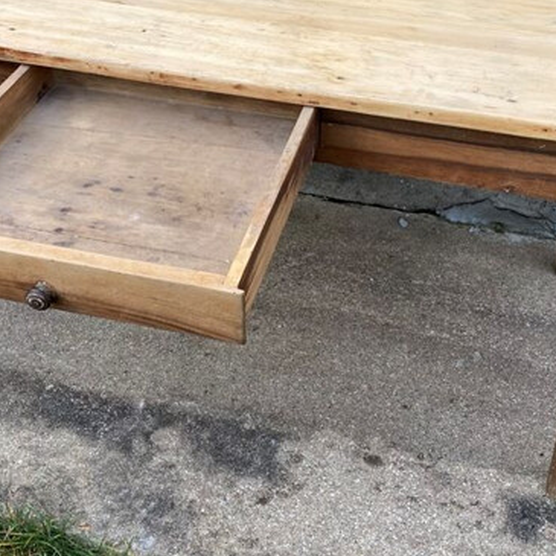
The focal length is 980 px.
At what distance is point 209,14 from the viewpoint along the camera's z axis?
1731 millimetres

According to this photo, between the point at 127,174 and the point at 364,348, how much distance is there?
830 mm

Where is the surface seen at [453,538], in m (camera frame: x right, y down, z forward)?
(0.32, 0.47, 1.80)

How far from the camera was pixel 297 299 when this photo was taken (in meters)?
2.36

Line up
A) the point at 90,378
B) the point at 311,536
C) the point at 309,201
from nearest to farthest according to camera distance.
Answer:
the point at 311,536 < the point at 90,378 < the point at 309,201

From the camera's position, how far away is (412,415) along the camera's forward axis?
2.05 metres

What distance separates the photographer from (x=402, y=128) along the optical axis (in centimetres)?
157

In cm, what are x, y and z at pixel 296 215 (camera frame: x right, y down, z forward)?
(5, -17, 266)

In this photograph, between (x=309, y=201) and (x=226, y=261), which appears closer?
(x=226, y=261)

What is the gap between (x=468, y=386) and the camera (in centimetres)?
214

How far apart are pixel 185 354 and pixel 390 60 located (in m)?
0.88

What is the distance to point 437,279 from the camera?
2453 millimetres

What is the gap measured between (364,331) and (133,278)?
3.55ft

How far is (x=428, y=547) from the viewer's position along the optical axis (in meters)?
1.78

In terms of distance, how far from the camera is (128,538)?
176cm

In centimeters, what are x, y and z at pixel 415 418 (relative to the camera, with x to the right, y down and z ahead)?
(28, 29, 205)

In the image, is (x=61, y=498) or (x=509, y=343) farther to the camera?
(x=509, y=343)

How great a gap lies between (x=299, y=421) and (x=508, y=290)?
0.71 meters

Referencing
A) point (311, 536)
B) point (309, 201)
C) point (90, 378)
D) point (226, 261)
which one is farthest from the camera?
point (309, 201)

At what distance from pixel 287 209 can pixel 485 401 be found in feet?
2.73

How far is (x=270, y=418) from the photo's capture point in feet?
6.67

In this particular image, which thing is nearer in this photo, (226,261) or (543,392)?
(226,261)

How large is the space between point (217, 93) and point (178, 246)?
352 mm
